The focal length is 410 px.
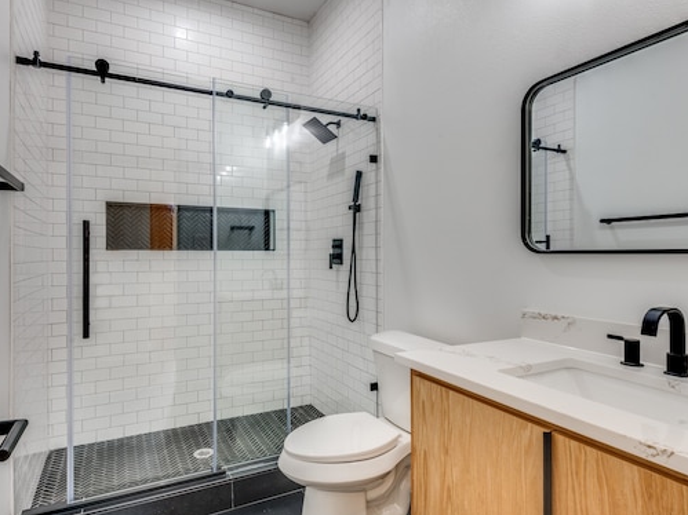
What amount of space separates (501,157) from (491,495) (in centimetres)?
119

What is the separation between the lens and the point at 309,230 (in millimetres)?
2764

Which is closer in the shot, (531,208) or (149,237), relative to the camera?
(531,208)

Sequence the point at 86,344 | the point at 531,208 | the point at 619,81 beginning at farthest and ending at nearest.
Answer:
the point at 86,344, the point at 531,208, the point at 619,81

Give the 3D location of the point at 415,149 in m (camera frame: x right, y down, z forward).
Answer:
(0.36, -0.56, 2.13)

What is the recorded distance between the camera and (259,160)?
255 cm

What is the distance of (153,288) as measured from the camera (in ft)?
8.57

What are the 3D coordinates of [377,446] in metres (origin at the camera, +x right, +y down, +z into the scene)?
(0.12, 0.72, 1.57)

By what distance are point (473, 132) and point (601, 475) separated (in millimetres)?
1361

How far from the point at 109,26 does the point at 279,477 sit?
292cm

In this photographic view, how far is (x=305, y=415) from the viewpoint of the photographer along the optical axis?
2771 mm

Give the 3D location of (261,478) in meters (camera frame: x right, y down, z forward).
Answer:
(-0.44, 1.16, 2.14)

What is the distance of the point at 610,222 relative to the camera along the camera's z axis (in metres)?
1.32

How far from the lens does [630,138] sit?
1267 millimetres

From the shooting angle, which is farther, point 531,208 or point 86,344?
point 86,344

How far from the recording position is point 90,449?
7.73 ft

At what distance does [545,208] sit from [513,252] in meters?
0.20

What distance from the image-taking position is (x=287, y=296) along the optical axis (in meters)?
2.71

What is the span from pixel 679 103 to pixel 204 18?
2819 mm

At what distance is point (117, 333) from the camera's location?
8.23 ft

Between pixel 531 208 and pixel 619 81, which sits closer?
pixel 619 81

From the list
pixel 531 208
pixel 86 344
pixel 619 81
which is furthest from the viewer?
pixel 86 344

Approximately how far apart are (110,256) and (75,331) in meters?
0.49
